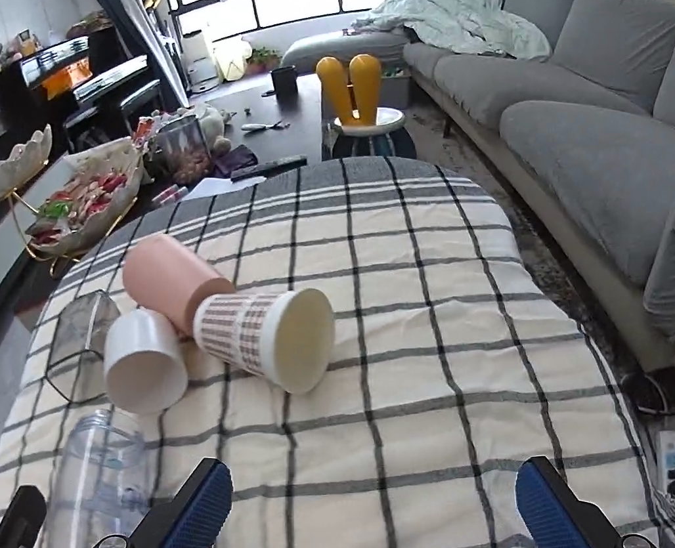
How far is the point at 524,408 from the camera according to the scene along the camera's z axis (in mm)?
240

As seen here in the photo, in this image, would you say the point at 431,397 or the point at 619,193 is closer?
the point at 431,397

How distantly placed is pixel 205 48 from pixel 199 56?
107mm

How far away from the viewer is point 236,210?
20.14 inches

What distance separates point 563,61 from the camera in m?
1.434

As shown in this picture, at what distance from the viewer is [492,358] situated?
0.908 feet

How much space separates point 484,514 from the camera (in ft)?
0.631

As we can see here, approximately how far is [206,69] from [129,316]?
187.41 inches

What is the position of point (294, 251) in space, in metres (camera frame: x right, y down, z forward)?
(-0.044, -0.024, 0.419)

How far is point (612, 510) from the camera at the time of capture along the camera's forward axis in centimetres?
17.1

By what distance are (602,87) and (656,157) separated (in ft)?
2.456

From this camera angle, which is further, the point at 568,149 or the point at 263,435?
the point at 568,149

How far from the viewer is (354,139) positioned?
1.429m

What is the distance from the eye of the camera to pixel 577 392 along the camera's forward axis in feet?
0.789

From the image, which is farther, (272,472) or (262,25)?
(262,25)

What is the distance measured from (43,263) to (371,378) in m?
0.875

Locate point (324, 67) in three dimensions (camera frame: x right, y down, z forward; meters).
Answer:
(-0.056, -0.702, 1.241)
